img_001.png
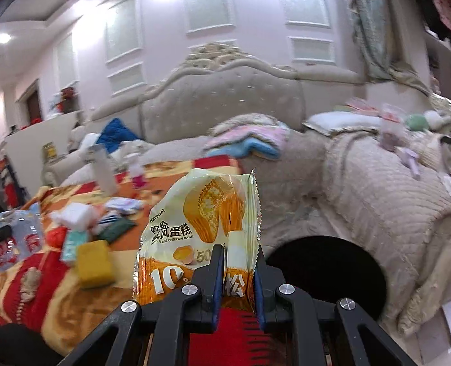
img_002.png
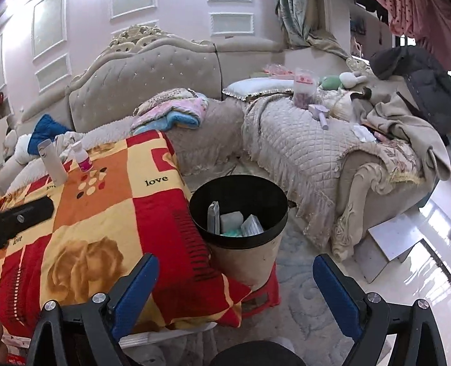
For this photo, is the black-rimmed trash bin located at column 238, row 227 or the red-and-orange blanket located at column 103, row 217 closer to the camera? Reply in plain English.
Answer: It's the red-and-orange blanket.
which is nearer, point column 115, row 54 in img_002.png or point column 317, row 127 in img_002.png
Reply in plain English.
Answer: Going with point column 317, row 127 in img_002.png.
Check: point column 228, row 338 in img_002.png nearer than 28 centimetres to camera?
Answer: No
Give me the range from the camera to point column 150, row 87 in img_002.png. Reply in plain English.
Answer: Close to 150.8 centimetres.
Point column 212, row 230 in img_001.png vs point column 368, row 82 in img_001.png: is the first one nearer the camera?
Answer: Yes
